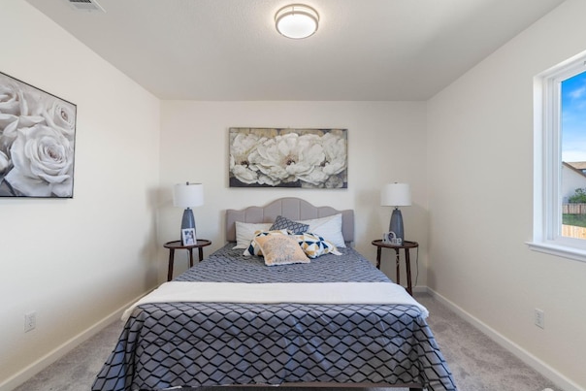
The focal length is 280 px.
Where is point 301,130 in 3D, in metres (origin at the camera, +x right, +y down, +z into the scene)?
(0.10, -0.82, 3.48)

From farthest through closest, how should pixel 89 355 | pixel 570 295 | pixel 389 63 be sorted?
pixel 389 63, pixel 89 355, pixel 570 295

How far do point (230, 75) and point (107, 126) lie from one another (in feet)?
4.11

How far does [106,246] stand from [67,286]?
1.64 ft

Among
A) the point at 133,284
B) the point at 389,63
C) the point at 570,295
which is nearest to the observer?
the point at 570,295

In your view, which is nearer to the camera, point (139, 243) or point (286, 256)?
point (286, 256)

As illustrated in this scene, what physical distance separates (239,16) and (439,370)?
7.79 ft

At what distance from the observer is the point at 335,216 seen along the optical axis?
3.27 meters

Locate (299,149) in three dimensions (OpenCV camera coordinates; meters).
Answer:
(0.08, -0.57, 3.47)

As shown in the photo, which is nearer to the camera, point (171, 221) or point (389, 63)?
point (389, 63)

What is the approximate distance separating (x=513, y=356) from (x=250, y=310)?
6.65 ft

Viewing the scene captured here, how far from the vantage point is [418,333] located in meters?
1.43

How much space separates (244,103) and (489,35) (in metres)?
2.54

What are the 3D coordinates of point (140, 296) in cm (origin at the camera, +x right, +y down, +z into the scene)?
(-173, 114, 313)

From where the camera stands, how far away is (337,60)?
246 centimetres

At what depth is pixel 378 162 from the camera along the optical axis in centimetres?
352

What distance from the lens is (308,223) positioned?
320cm

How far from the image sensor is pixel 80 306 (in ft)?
7.44

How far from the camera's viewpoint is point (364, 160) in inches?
138

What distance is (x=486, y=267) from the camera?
2.41 meters

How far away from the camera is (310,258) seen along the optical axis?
2588mm

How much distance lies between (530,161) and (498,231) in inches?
24.3

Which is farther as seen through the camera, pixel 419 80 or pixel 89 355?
pixel 419 80
